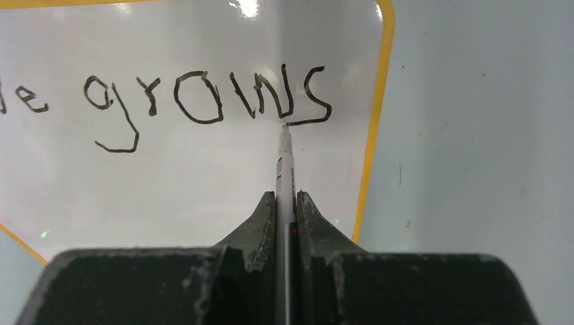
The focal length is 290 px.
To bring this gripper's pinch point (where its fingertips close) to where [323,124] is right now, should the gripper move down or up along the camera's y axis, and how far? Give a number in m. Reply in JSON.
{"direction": "up", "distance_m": 0.044}

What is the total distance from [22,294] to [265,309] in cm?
46.0

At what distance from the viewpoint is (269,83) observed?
0.579ft

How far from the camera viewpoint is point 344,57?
165 mm

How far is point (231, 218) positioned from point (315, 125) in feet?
0.409

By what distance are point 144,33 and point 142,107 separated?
0.050 m

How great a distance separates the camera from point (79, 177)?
0.233 m

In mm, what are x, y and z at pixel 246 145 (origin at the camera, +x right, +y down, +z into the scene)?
(-31, -13, 209)

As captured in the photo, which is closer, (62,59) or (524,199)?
(62,59)

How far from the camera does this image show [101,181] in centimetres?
23.6

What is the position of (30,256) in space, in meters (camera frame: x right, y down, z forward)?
(-0.331, 0.118, 0.369)

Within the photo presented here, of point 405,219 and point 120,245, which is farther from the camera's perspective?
point 405,219

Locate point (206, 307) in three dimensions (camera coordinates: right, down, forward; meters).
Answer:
(-0.010, 0.018, 0.036)

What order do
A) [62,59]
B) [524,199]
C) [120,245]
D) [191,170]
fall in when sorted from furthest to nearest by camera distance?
[524,199], [120,245], [191,170], [62,59]

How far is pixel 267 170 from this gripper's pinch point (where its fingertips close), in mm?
78

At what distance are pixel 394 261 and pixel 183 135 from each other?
194mm

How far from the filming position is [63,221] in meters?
0.272

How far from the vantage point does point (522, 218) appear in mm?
329

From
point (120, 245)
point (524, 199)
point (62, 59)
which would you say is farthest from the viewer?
point (524, 199)

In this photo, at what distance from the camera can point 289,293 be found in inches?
3.38

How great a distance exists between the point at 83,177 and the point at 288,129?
0.173m

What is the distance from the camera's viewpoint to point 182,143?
0.209m

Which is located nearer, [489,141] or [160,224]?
[160,224]

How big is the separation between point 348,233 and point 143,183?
0.190 metres

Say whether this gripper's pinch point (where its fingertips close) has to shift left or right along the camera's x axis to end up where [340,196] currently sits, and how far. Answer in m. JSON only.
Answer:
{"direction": "right", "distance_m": 0.043}

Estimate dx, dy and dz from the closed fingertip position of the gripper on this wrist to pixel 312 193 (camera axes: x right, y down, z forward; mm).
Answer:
(19, 7, 93)

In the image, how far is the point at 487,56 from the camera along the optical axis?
0.345 metres
